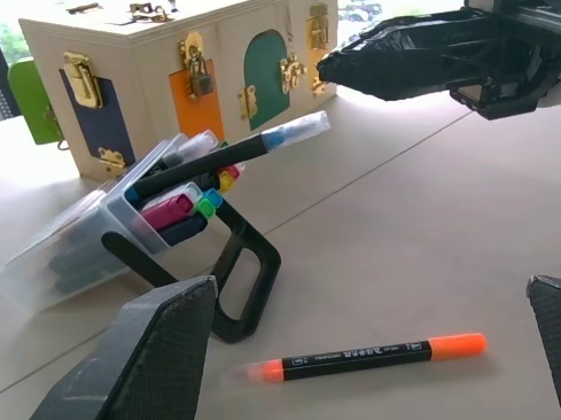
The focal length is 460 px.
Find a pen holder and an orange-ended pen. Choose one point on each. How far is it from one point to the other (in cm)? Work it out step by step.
Pen holder: at (231, 329), depth ≈ 24.9 cm
Orange-ended pen: at (450, 347), depth ≈ 24.3 cm
Gap across the image ≈ 11.9 cm
Depth gap = 24.9 - 24.3 = 0.6 cm
Straight-line distance = sqrt(gap across the image^2 + depth gap^2) = sqrt(11.9^2 + 0.6^2) = 11.9 cm
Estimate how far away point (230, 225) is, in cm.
29.0
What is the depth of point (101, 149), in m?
0.378
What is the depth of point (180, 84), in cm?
33.0
